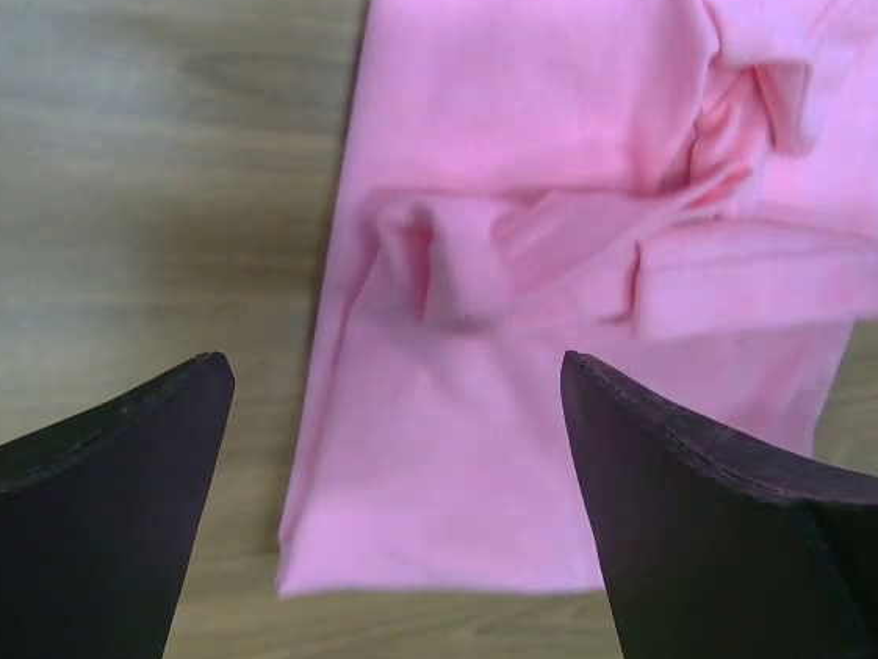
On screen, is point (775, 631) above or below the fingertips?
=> In the camera image, point (775, 631) is below the fingertips.
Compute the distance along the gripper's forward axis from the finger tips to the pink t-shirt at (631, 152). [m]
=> Roughly 0.085 meters.
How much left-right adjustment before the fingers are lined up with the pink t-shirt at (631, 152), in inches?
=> Best guess: 3.0 inches to the right.
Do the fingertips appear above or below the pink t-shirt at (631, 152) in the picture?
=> The fingertips appear below the pink t-shirt at (631, 152) in the picture.
